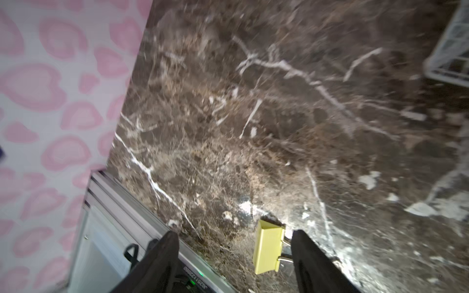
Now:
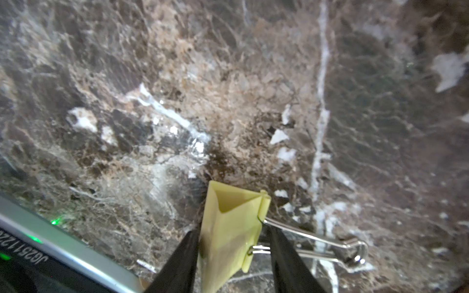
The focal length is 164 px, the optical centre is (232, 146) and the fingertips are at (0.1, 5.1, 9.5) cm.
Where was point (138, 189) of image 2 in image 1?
[248, 245]
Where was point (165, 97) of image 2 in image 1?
[257, 204]
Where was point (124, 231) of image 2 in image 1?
[242, 269]
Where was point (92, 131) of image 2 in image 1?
[230, 220]
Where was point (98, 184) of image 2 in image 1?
[231, 244]
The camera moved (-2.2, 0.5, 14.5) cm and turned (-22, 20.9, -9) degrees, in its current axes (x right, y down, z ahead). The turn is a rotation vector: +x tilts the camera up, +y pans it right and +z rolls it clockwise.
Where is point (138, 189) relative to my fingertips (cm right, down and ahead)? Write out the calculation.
Match in image 1: (248, 245)
Lens distortion: small
Without the rotation = (248, 245) rotated by (22, -20.9, 9) degrees = (179, 171)
Disparity in x = 179 - 138 = 41 px
Pixels from centre = 179 - 232 = -53 px
Depth = (focal length * move right - pixels from centre * move ahead) / disparity = (164 * (-2.2) - (-53) * 14.5) / 41 = (-360.8 - (-768.5)) / 41 = 407.7 / 41 = 9.9 cm
Right of the camera: about -5.7 cm
Down from the camera: about 2.4 cm
From the fingertips = (right, down, depth) - fingertips = (-5.7, 2.4, 9.9) - (0.1, 5.1, 9.5) = (-5.8, -2.7, 0.4) cm
Between the fingers? no
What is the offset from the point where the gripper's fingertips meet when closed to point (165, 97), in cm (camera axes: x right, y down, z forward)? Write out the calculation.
Match in image 1: (257, 204)
Lens distortion: small, but non-square pixels can throw off triangulation
Depth: about 8.1 cm
Right of the camera = (x - centre x) * depth / focal length = (165 - 232) * 8.1 / 164 = -3.3 cm
Down from the camera = (y - centre y) * depth / focal length = (97 - 146) * 8.1 / 164 = -2.4 cm
From the fingertips = (right, down, depth) - fingertips = (-3.3, -2.4, 8.1) - (0.1, 5.1, 9.5) = (-3.4, -7.5, -1.4) cm
Between the fingers? no
